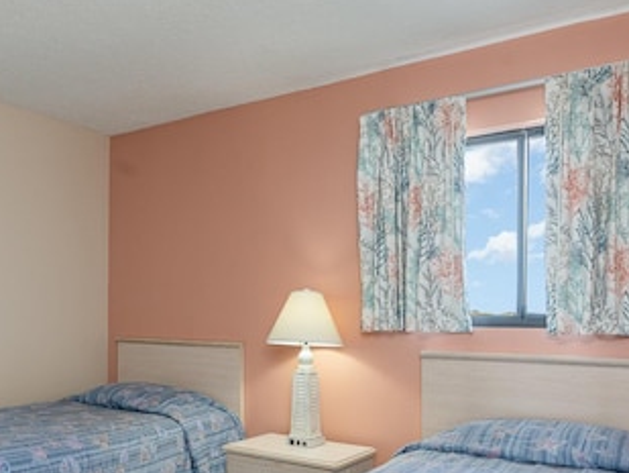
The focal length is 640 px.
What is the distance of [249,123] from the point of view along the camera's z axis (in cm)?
377

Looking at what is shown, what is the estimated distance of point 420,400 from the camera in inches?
120

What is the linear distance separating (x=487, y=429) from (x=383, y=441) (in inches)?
26.5

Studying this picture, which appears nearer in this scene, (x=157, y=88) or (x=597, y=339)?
(x=597, y=339)

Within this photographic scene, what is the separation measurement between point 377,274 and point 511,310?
0.62 meters

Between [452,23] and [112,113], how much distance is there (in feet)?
6.64

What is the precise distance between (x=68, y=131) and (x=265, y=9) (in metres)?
1.95

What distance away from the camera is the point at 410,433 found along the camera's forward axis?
306 cm

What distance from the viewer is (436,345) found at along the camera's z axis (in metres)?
3.05

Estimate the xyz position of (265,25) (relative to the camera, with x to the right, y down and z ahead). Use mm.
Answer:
(-221, -881, 2835)

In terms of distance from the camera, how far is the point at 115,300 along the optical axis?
419cm

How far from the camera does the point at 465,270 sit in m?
3.02

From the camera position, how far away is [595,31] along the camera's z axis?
2916 mm

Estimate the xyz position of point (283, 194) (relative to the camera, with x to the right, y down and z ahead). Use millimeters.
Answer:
(-181, -221, 3591)

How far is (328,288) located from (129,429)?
4.07ft

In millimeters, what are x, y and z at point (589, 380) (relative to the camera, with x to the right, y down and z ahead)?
(1085, 586, 2698)

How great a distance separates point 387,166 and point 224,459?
1.72 metres

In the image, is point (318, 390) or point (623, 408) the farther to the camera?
point (318, 390)

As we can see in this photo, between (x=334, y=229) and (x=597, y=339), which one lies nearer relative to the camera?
(x=597, y=339)

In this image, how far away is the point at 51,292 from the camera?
12.5 feet

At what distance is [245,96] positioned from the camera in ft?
12.2
